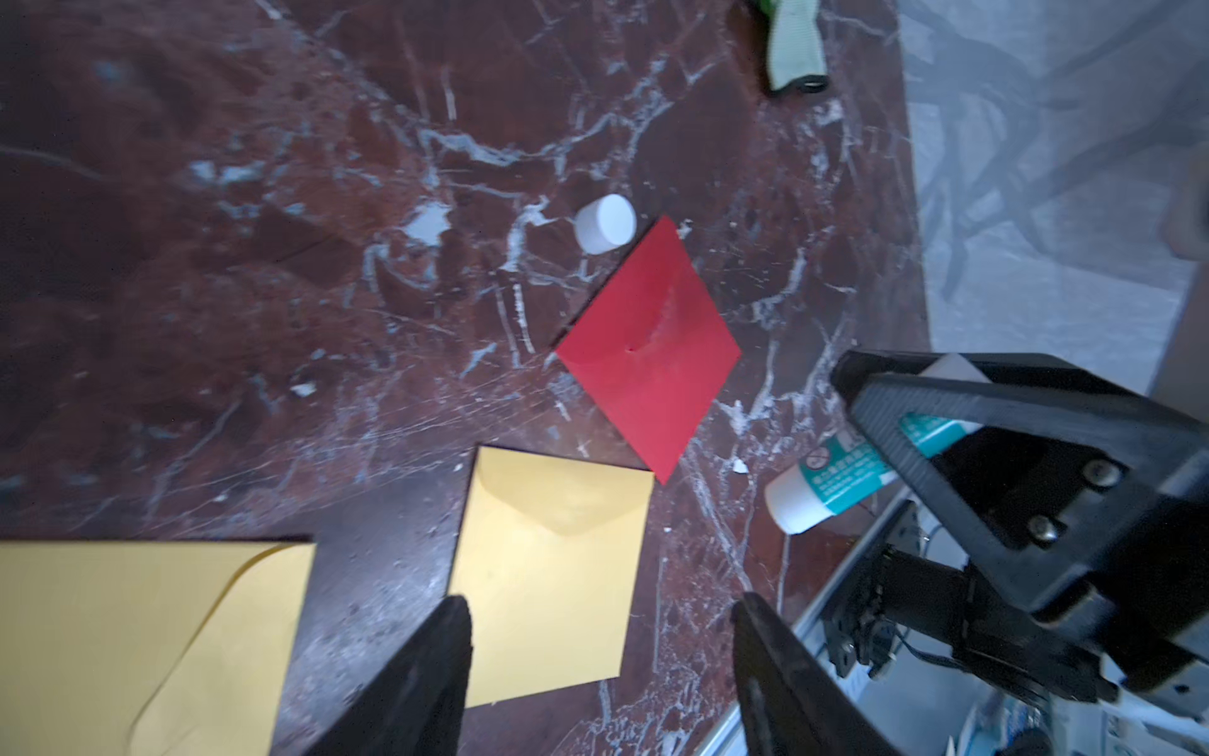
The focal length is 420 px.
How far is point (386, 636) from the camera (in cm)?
17.3
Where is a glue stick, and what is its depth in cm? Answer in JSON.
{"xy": [841, 470], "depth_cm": 15.6}
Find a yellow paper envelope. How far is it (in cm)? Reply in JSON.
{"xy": [556, 515], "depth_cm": 21.6}
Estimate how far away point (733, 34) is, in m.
0.298
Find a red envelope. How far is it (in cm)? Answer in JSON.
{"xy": [648, 350], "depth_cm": 24.9}
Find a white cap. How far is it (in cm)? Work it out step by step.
Position in the image: (606, 222)
Edges: (575, 236), (634, 211)
Size in the image = √((634 − 575)² + (236 − 211)²) = 64 px
Physical size ≈ 3.2 cm
Depth = focal length × physical size / size in the image = 420 × 3.2 / 64 = 21.0 cm
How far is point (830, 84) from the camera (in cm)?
37.7
